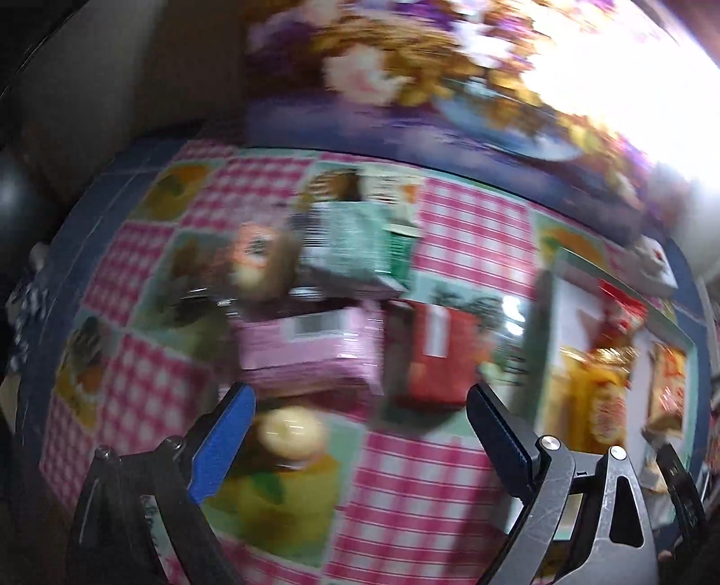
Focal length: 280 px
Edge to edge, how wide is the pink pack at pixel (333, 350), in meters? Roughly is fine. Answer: My estimate is 0.05 meters.
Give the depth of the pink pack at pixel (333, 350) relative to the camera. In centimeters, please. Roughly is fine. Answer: It's about 16 centimeters away.
